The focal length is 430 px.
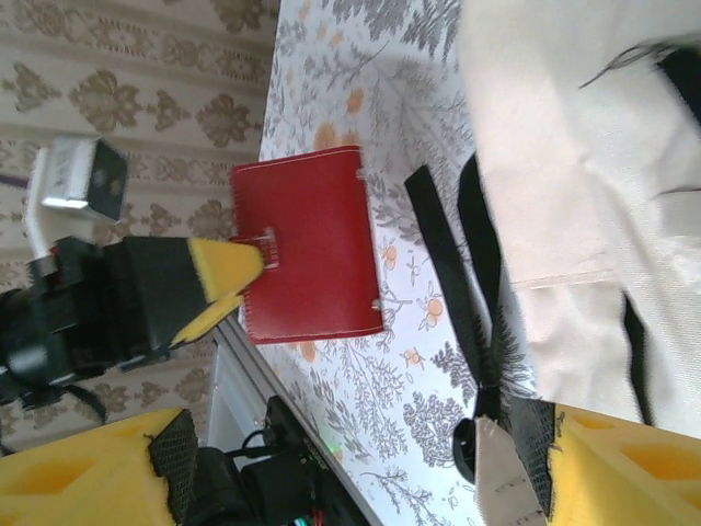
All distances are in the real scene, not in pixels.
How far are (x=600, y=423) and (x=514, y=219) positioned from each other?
0.486ft

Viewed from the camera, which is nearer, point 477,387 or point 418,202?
point 477,387

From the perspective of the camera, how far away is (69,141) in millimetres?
228

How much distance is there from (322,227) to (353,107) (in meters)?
0.170

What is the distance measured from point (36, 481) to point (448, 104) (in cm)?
27.5

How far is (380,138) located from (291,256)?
0.144m

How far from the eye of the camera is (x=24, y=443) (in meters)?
0.576

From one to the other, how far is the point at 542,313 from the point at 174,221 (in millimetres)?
505

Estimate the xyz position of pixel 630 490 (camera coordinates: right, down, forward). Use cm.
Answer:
(3.9, 3.2, 6.0)

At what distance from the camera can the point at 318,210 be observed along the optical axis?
0.772ft

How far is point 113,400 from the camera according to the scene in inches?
24.74

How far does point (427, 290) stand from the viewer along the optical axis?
0.980 feet

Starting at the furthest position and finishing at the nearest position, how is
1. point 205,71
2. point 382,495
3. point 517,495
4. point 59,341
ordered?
1. point 205,71
2. point 382,495
3. point 517,495
4. point 59,341

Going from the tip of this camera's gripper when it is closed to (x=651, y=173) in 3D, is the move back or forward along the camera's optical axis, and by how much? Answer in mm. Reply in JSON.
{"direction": "forward", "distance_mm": 49}

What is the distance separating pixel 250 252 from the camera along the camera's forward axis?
9.30 inches

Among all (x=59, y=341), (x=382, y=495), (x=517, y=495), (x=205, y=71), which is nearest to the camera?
(x=59, y=341)

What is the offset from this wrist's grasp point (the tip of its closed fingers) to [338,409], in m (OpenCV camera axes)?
(-0.015, 0.100, 0.302)

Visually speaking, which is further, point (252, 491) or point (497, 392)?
point (252, 491)

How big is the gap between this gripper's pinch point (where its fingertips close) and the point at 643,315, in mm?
125

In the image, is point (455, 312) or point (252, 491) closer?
point (455, 312)

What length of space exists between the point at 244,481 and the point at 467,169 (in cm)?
34.2

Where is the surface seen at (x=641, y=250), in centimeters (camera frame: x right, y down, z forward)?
(10.5, -0.4, 15.5)

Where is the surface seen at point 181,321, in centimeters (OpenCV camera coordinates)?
(-8.5, 2.9, 21.0)

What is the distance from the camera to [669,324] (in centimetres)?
14.7

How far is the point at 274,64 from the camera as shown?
479 mm

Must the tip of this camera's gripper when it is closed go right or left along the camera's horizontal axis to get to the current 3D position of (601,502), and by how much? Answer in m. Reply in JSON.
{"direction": "right", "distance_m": 0.038}

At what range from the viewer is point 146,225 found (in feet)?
1.831
